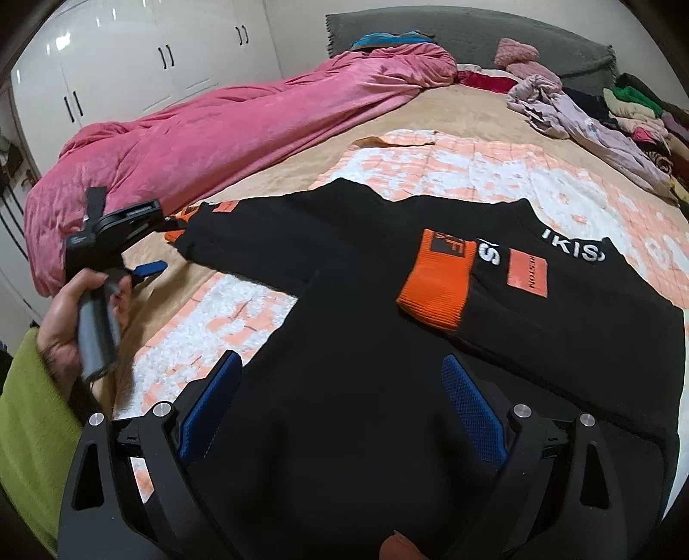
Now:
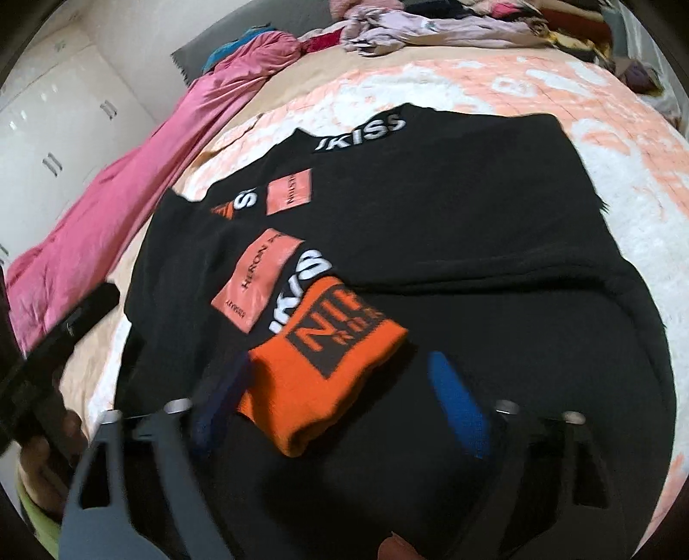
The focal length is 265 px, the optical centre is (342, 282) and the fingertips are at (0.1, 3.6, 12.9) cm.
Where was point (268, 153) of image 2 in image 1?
[497, 207]
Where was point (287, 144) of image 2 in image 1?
[516, 210]
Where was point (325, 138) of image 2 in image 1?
[548, 229]
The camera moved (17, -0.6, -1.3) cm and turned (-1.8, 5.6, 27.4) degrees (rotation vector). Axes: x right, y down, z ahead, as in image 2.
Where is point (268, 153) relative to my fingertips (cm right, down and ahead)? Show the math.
Match in image 1: (497, 207)
Lens distortion: too large to triangulate
Depth by eye ≈ 26.8 cm
Right of the camera ≈ -8.4 cm
Down from the camera ≈ -14.7 cm
Offset = (right, down, depth) − fingertips = (-8.4, -14.7, 26.8) − (0.1, 3.6, 12.9) = (-8.5, -18.3, 13.9) cm
Between the fingers? no
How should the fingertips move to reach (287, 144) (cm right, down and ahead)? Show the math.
Match in image 1: (516, 210)
Lens distortion: too large to triangulate
Depth by eye ≈ 26.3 cm
Right of the camera ≈ -6.2 cm
Down from the camera ≈ -15.5 cm
Offset = (right, down, depth) − fingertips = (-6.2, -15.5, 26.3) − (0.1, 3.6, 12.9) = (-6.3, -19.1, 13.4) cm
Between the fingers? no
